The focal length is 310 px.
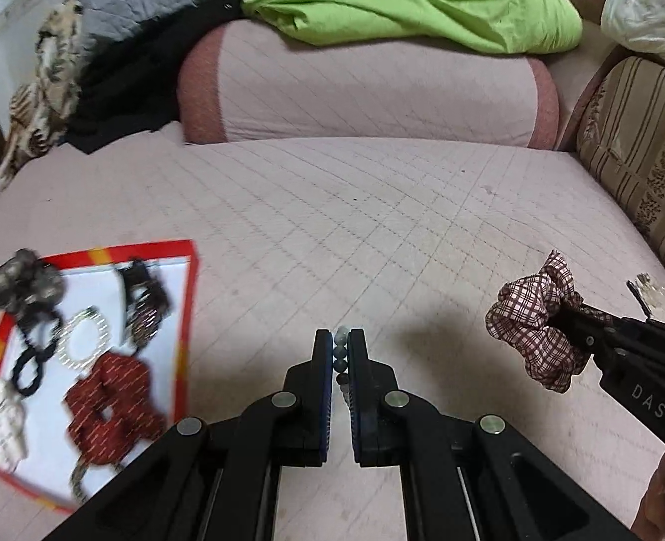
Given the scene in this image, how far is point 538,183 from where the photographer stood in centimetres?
42.2

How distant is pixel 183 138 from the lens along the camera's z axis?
504 millimetres

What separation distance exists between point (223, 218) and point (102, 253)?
0.505 ft

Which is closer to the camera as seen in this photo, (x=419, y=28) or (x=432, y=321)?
(x=432, y=321)

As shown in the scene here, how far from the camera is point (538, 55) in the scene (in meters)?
0.469

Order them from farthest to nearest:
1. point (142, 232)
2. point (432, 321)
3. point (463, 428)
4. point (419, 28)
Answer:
point (419, 28) > point (142, 232) > point (432, 321) > point (463, 428)

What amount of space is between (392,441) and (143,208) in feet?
1.373

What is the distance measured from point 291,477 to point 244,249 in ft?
0.740

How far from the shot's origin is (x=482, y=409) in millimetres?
212

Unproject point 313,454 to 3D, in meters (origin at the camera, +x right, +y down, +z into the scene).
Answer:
(-0.005, 0.047, 0.069)

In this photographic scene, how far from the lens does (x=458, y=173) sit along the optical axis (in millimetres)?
424

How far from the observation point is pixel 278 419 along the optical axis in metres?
0.075

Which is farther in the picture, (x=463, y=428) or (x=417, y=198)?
(x=417, y=198)

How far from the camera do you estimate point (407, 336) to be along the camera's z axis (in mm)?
258

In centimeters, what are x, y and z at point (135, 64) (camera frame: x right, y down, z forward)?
(-40.3, -40.9, 41.9)

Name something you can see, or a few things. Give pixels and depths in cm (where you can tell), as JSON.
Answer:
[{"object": "pale bead bracelet", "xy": [340, 349]}, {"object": "bolster", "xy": [368, 85], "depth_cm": 45.4}, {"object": "red-rimmed white tray", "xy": [185, 305], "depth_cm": 24.0}]

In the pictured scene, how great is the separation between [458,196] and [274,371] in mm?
321

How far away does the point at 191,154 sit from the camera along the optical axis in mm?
455
